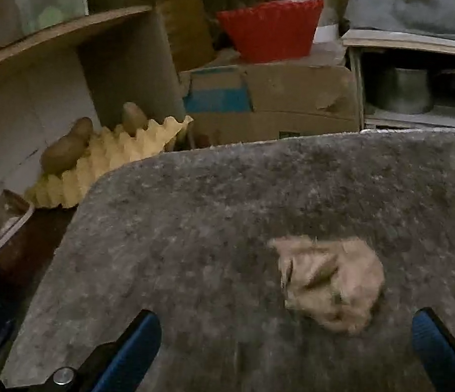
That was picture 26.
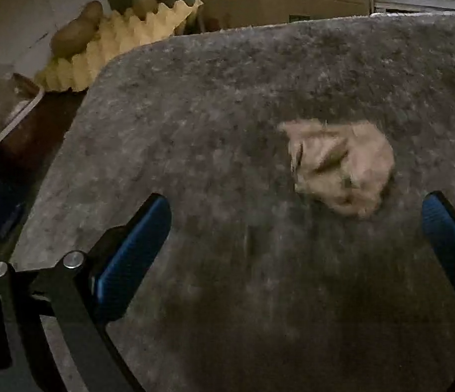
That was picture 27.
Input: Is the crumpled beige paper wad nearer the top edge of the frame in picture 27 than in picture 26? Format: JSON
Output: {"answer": "yes"}
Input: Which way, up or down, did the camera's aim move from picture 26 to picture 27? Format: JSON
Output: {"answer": "down"}
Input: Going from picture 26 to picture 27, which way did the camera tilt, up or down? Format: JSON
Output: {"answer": "down"}
